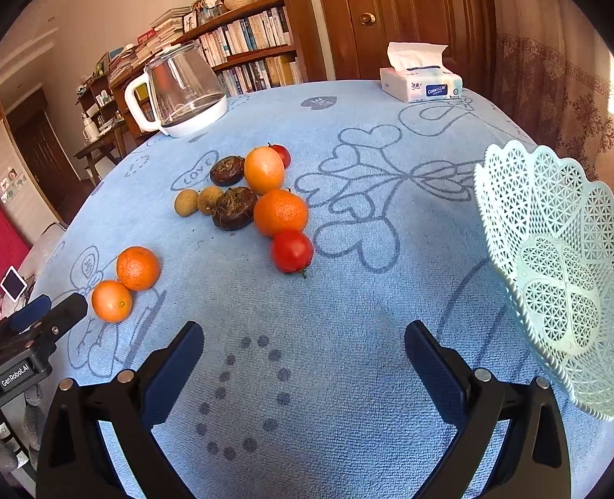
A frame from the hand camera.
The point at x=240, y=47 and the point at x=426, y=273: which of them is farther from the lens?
point at x=240, y=47

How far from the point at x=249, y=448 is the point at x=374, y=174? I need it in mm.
227

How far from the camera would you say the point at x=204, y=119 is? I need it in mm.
400

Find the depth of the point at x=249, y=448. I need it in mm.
93

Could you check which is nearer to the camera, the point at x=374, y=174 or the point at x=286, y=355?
point at x=286, y=355

